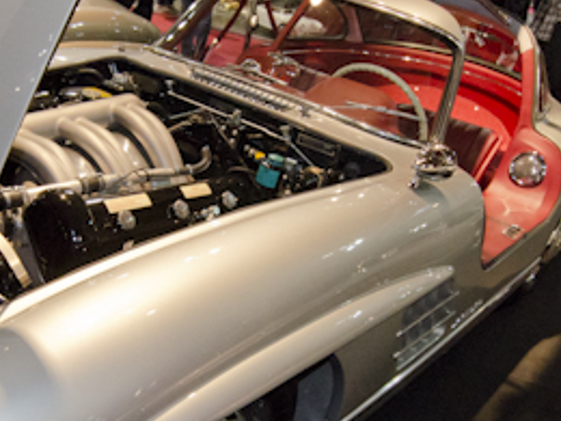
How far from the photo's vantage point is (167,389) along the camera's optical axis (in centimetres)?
127

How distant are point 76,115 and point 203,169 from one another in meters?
0.45

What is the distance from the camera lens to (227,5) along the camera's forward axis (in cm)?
333

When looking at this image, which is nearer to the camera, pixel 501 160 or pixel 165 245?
pixel 165 245

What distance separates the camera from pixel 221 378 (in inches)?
54.6

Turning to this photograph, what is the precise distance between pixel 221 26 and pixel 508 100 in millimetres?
1498

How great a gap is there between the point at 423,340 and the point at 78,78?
5.21ft

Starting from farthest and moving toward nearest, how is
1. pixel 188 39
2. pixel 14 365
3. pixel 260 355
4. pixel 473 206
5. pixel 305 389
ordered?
pixel 188 39, pixel 473 206, pixel 305 389, pixel 260 355, pixel 14 365

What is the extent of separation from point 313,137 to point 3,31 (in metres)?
1.34

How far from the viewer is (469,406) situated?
2804 millimetres

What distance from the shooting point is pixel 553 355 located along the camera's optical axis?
11.0ft

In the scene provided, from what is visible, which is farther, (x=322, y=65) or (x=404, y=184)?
(x=322, y=65)

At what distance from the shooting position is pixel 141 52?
284cm

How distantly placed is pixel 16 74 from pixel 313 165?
4.41 ft

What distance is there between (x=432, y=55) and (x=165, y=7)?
22.7 feet

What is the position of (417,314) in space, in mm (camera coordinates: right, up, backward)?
(389, -304, -2116)

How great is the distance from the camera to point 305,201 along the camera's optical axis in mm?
1843

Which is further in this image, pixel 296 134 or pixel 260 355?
pixel 296 134

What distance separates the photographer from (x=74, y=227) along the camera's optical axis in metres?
1.64

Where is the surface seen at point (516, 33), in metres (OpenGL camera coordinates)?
(1.17, 0.89, -3.87)

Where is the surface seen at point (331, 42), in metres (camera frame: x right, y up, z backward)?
(0.21, 0.73, -3.21)

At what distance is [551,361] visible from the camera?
10.8ft

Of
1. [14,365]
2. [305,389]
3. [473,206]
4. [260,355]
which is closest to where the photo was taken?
[14,365]
